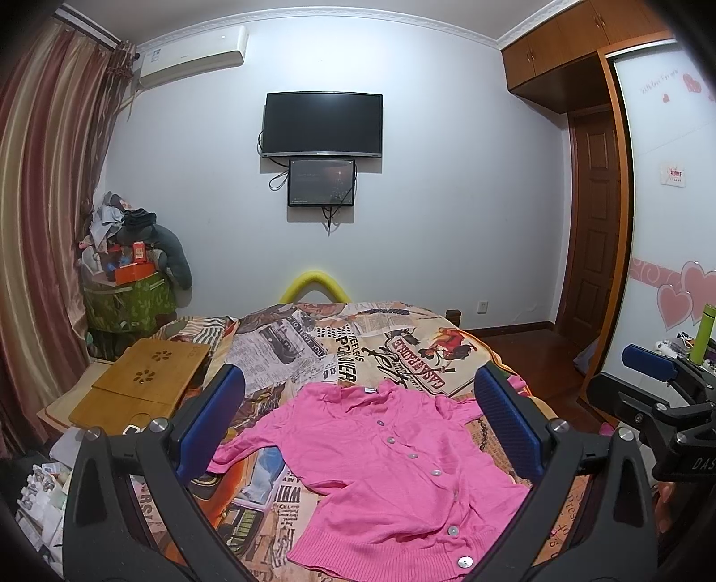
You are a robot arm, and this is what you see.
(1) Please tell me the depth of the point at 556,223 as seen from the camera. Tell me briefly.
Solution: The point at 556,223 appears at a camera distance of 194.4 cm.
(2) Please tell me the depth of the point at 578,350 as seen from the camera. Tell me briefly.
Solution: The point at 578,350 appears at a camera distance of 172.0 cm.
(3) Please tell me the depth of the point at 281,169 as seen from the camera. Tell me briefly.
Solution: The point at 281,169 appears at a camera distance of 156.2 cm.
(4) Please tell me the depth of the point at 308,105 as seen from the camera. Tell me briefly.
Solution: The point at 308,105 appears at a camera distance of 140.3 cm.
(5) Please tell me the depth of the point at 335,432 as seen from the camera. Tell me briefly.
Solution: The point at 335,432 appears at a camera distance of 42.9 cm.
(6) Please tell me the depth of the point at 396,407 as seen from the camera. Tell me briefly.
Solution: The point at 396,407 appears at a camera distance of 55.5 cm.
